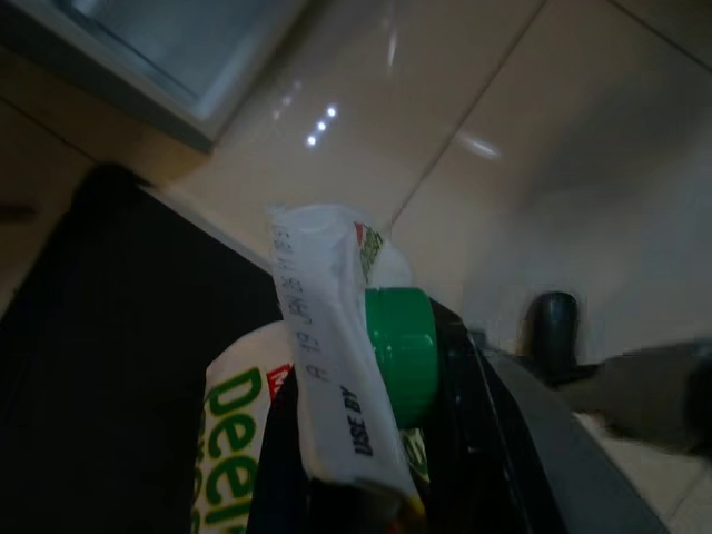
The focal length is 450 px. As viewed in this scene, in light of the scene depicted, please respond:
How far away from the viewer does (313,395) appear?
2.56 inches

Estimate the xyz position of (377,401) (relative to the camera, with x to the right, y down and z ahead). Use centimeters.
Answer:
(0.3, 2.0, 6.7)

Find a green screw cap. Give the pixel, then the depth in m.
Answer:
(404,349), 0.075 m

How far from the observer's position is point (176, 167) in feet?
1.98

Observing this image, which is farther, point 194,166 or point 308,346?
point 194,166

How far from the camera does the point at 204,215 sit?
603 millimetres

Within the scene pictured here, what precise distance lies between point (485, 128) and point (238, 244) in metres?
0.38

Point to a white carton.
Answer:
(328,366)

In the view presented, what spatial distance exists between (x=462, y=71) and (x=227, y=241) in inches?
15.61

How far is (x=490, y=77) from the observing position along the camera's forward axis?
0.61 m

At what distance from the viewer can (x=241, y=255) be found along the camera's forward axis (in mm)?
597

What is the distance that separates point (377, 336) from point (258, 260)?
54.3 cm

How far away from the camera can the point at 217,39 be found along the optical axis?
0.47m

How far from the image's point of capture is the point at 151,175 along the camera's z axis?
603 mm

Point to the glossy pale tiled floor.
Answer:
(535,144)

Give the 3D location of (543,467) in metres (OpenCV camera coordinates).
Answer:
(0.028, 0.030, 0.066)

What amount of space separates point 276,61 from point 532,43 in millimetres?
351

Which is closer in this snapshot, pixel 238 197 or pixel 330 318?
pixel 330 318

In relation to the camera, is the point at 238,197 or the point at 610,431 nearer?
the point at 610,431

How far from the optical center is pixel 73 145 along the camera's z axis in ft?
1.97
